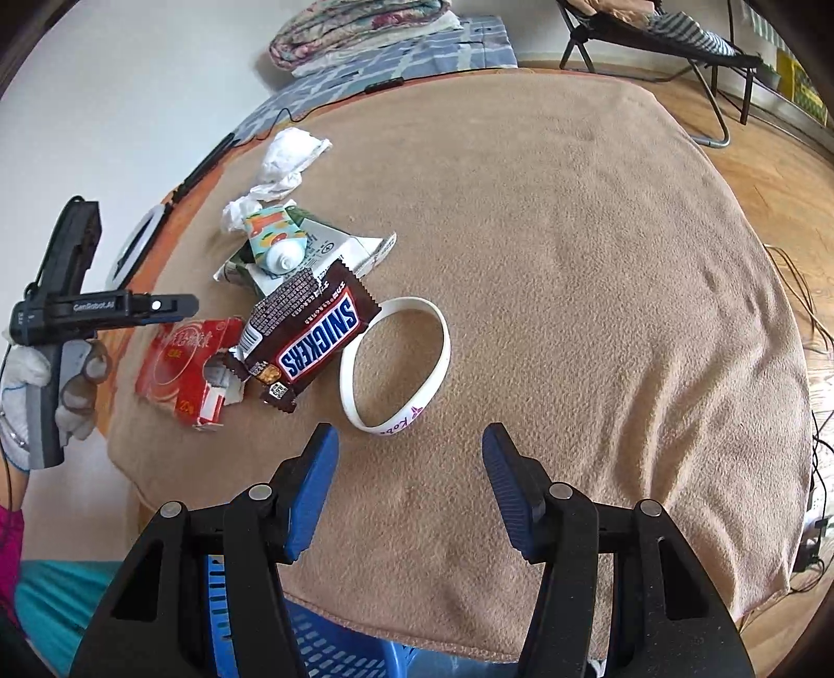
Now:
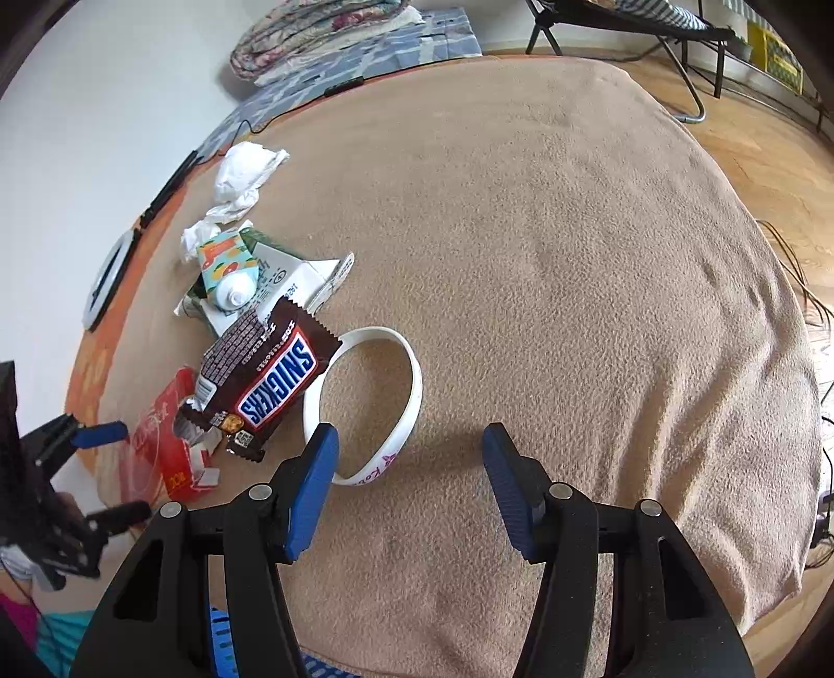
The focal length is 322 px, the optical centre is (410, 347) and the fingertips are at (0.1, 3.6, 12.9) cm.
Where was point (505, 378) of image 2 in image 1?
[523, 349]
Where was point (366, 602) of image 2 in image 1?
[378, 551]
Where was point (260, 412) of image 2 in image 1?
[299, 365]
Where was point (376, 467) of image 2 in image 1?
[404, 417]
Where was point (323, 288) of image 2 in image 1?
[367, 261]
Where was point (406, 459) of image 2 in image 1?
[432, 414]
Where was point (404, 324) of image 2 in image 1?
[437, 298]
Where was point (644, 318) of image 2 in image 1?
[646, 311]
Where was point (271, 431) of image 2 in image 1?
[305, 384]
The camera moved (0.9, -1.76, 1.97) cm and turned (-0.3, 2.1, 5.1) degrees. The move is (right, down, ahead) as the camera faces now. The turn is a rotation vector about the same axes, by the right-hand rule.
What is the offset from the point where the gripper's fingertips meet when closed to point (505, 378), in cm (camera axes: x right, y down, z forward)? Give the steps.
Match in image 1: (523, 349)
Lens distortion: small
With the camera's turn undone = (523, 349) rotated by (0.3, -2.1, -5.1) degrees = (510, 338)
Parallax in y = 338 − 378 = -40 px
Pixels from centre = 338 − 347 = -9 px
Depth = (focal length × move down − pixels from centre × move ahead) / parallax = (322 × (-1.76) − (-9) × 1.97) / (-40) = (-566.72 − (-17.73)) / (-40) = -548.99 / (-40) = 13.7 cm
Right of the camera ≈ 4.2 cm
Down from the camera ≈ 1.4 cm
Offset = (right, down, depth) − fingertips = (4.2, 1.4, 13.7) − (0.1, 3.6, 12.9) = (4.1, -2.2, 0.8) cm
Between the fingers? no
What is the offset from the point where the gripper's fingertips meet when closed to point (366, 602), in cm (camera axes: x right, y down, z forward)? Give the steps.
Match in image 1: (378, 551)
Lens distortion: too large to triangulate
Depth ≈ 11.1 cm
Right of the camera ≈ -2.0 cm
Down from the camera ≈ 11.6 cm
Offset = (right, down, depth) − fingertips = (-2.0, 11.6, 11.1) − (0.1, 3.6, 12.9) = (-2.1, 8.0, -1.8) cm
Between the fingers? no
